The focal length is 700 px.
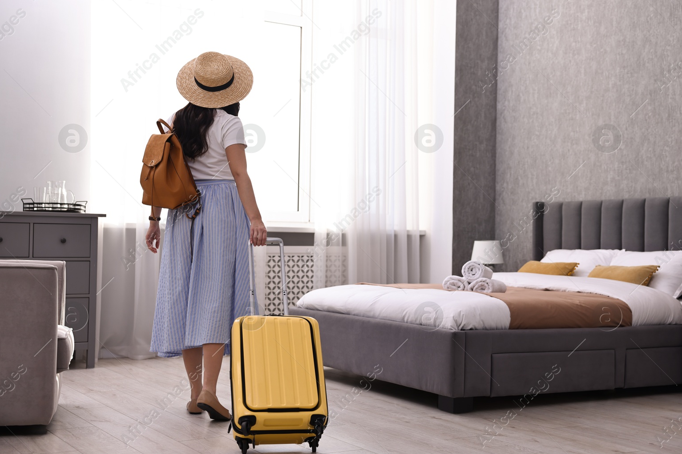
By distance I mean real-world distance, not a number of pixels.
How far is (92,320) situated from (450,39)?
3459 millimetres

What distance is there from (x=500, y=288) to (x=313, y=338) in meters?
1.58

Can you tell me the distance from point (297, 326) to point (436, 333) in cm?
91

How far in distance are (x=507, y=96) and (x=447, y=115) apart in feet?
1.66

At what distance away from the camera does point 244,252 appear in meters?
2.64

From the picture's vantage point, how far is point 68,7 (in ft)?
14.9

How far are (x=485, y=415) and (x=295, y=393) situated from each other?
1.12 m

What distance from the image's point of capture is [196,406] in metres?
2.78

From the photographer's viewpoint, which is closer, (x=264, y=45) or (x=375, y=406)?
(x=375, y=406)

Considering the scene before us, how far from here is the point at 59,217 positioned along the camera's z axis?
406 cm

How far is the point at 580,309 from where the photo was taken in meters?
3.35

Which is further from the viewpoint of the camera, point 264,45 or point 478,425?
point 264,45

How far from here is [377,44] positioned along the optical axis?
5.43m

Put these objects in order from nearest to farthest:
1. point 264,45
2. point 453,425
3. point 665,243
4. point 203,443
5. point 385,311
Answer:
point 203,443 < point 453,425 < point 385,311 < point 665,243 < point 264,45

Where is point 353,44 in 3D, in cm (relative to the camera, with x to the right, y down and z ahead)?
(10, -139, 535)

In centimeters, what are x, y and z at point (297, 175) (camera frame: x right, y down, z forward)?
(-34, -40, 549)

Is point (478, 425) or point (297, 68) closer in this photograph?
point (478, 425)

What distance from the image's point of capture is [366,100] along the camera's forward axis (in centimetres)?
538

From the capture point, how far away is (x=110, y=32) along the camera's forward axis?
463cm

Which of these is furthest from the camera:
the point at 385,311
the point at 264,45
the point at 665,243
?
the point at 264,45

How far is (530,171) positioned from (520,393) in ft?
8.52

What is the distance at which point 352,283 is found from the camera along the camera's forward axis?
17.4ft

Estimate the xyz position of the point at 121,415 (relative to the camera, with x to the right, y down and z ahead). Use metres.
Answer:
(-0.88, 0.75, 2.81)
